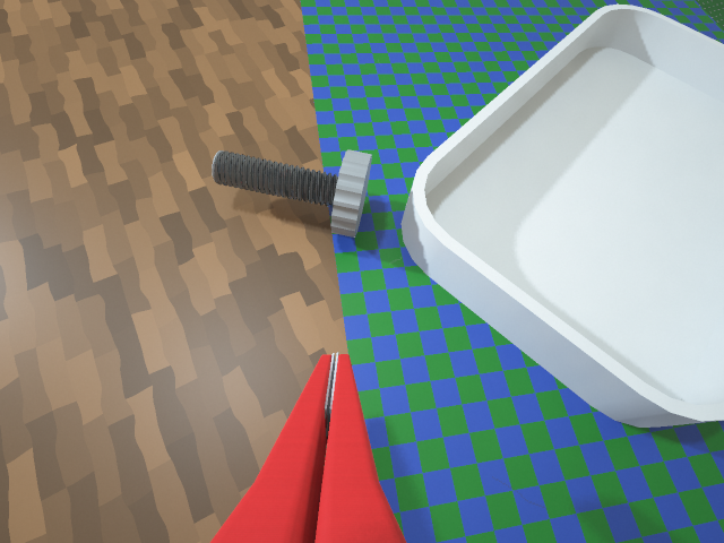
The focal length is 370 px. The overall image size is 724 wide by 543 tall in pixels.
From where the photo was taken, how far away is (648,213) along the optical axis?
256 mm

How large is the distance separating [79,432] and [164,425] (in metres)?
0.037

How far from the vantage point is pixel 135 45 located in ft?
0.970

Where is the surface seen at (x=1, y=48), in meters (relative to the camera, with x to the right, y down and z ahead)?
(-0.272, -0.169, 0.282)

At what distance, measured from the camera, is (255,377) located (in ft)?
0.621

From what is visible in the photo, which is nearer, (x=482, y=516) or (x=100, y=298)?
(x=482, y=516)

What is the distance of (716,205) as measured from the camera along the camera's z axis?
10.41 inches

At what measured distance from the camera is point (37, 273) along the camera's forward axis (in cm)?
20.5

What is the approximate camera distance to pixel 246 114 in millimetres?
272

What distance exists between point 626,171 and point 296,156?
238mm

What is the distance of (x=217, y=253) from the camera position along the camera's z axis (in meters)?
0.219

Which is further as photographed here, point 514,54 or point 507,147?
point 514,54

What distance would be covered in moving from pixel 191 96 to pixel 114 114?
0.174ft

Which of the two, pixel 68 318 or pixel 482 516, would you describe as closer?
pixel 482 516

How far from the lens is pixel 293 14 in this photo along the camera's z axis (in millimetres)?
332

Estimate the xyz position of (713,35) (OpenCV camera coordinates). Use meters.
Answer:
(0.350, -0.235, 0.373)

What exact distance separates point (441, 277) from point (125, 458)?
0.178m
